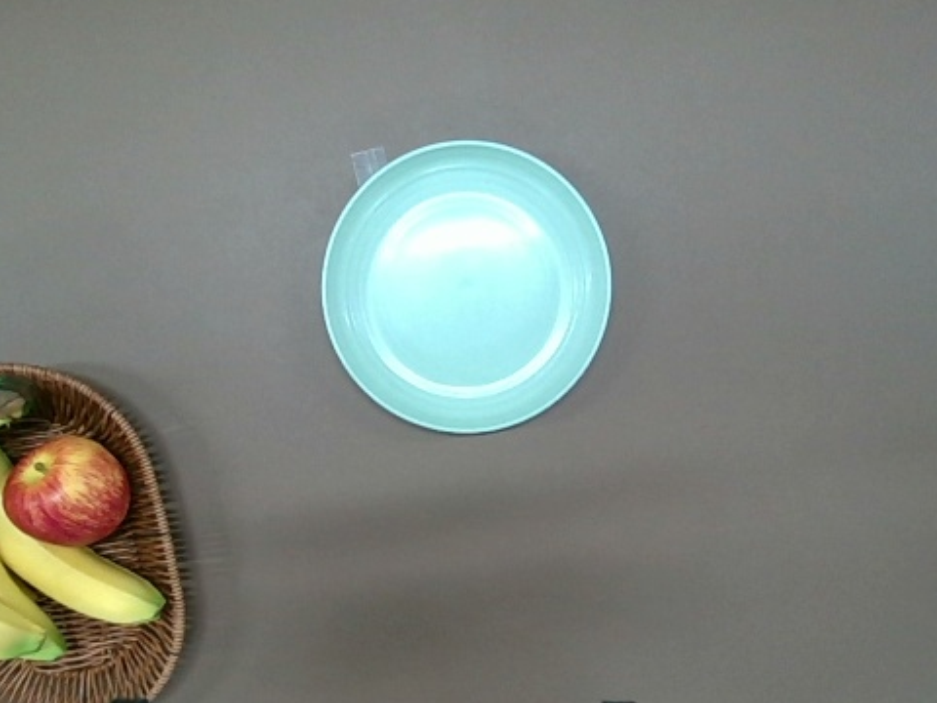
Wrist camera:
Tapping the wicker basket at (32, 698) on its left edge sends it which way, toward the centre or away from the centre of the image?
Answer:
Toward the centre.
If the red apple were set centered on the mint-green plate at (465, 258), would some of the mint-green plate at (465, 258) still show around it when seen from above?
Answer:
Yes.
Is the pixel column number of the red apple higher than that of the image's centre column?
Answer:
No.
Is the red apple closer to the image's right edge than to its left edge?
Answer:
No.
